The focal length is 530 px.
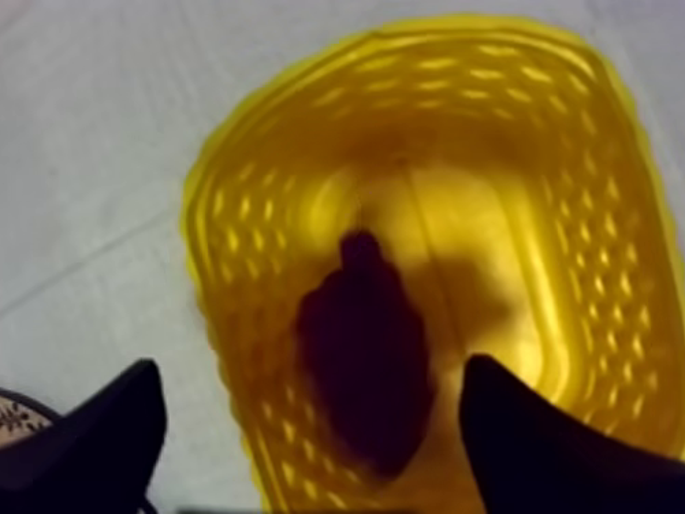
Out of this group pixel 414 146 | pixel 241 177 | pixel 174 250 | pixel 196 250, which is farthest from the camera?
pixel 174 250

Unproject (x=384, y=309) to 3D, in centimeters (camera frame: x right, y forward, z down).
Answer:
(2.3, 28.3, 2.8)

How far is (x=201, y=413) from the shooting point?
0.304 m

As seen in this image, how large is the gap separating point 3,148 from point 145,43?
0.132 meters

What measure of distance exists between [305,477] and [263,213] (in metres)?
0.122

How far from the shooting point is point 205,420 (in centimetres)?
30.3

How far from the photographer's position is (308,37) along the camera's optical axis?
297 millimetres

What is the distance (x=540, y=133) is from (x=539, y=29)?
7.5cm

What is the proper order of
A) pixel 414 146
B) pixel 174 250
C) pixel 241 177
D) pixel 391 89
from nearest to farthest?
pixel 241 177
pixel 391 89
pixel 414 146
pixel 174 250

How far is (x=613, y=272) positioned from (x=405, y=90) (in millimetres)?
132

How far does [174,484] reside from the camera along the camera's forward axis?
1.004 feet

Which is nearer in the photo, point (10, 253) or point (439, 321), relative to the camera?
point (439, 321)

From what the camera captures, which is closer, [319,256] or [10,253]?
[319,256]

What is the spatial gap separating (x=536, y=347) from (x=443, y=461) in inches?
3.23

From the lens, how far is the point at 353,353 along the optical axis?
0.888 feet

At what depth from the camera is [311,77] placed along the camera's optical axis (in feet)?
0.639

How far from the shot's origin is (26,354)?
31.9cm

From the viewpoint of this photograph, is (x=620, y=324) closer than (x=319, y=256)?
Yes

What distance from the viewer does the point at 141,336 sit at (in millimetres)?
308

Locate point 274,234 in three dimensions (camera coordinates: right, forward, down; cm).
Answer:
(-3.3, 25.9, -1.1)

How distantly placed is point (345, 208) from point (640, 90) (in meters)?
0.195

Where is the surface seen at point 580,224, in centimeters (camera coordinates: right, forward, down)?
(12.0, 24.8, -1.6)

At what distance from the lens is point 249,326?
0.212 meters
